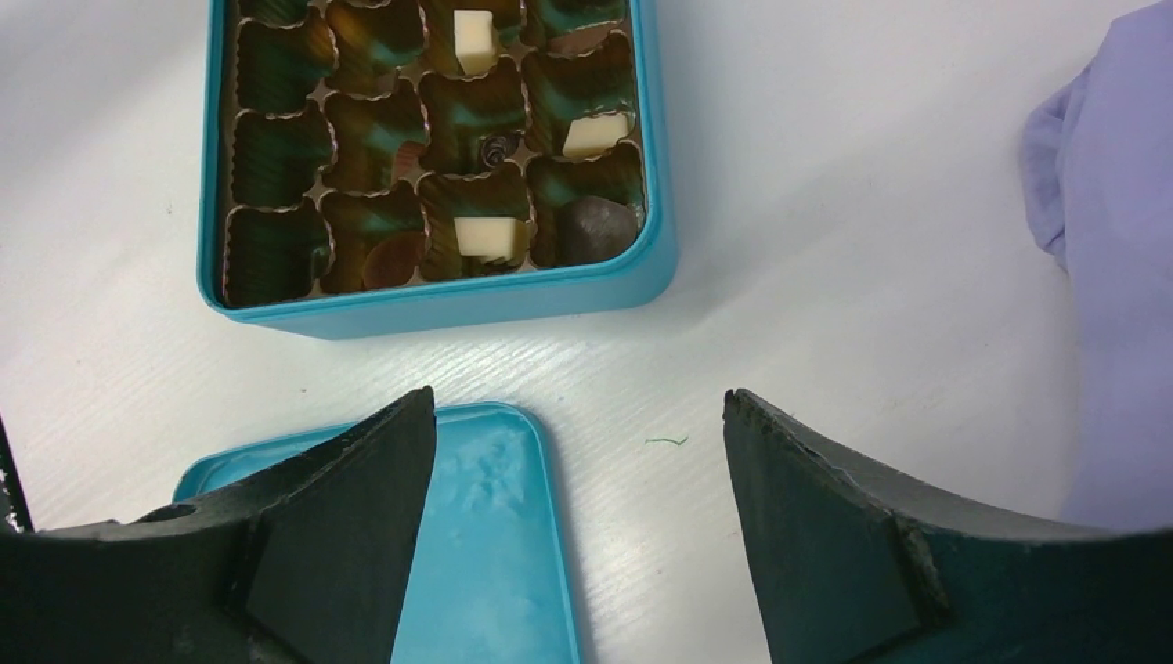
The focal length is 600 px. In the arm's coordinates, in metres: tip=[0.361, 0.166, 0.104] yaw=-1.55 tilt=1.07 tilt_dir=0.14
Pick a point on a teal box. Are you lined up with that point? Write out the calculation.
Teal box: pixel (617, 284)
Going straight down, the gripper lands at: (631, 414)
Offset right in the image ≈ 0.002 m
Offset up in the image ≈ 0.044 m
Image right, in the arm's axes = (cos(yaw), sin(yaw)) = (cos(-1.55), sin(-1.55)) = (0.021, -1.000)
Image up, in the arm's axes = (-sin(yaw), cos(yaw)) = (1.000, 0.021)
Move = offset right × image right + offset up × image up = 0.002 × (0.021, -1.000) + 0.044 × (1.000, 0.021) = (0.044, -0.001) m
Goal = tip + move = (0.361, 0.166) + (0.044, -0.001) = (0.405, 0.165) m
Distance to move = √(0.044² + (-0.001)²) = 0.044 m
Lined up (within 0.02 m)? 0.044 ≥ 0.02, so no
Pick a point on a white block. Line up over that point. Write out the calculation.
White block: pixel (477, 44)
Going straight down, the gripper lands at: (631, 414)
Offset right in the image ≈ -0.056 m
Offset up in the image ≈ 0.149 m
Image right, in the arm's axes = (cos(yaw), sin(yaw)) = (cos(-1.55), sin(-1.55)) = (0.021, -1.000)
Image up, in the arm's axes = (-sin(yaw), cos(yaw)) = (1.000, 0.021)
Move = offset right × image right + offset up × image up = -0.056 × (0.021, -1.000) + 0.149 × (1.000, 0.021) = (0.148, 0.059) m
Goal = tip + move = (0.361, 0.166) + (0.148, 0.059) = (0.509, 0.225) m
Distance to move = √(0.148² + 0.059²) = 0.159 m
Lined up before the move (within 0.02 m)? 0.159 ≥ 0.02, so no
